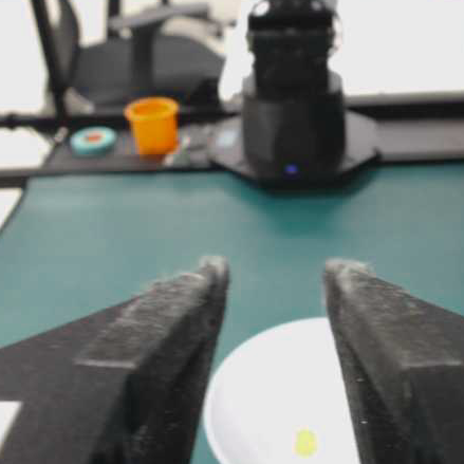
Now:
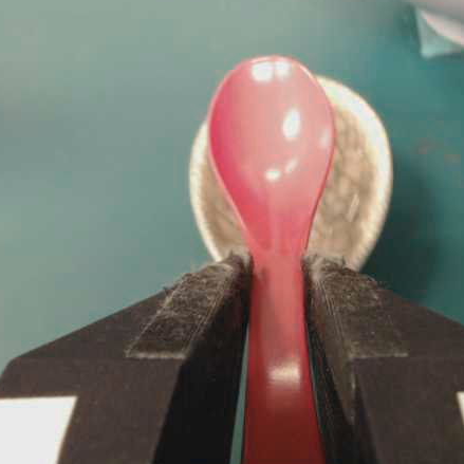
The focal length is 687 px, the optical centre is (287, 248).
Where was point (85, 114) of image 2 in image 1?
out of view
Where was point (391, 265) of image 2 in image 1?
out of view
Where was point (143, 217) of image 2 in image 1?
out of view
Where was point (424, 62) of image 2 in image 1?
out of view
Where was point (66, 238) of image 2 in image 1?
out of view
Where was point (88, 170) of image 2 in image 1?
out of view
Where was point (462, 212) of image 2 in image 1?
out of view
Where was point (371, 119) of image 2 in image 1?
out of view
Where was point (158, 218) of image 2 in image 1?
out of view
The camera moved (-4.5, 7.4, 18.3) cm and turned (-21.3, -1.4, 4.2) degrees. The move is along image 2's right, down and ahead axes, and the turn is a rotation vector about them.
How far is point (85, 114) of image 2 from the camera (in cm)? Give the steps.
In image 1: out of view, so can't triangulate
Estimated depth ≈ 27.5 cm
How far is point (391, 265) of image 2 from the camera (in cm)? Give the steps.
In image 1: out of view, so can't triangulate
Estimated depth ≈ 22.1 cm
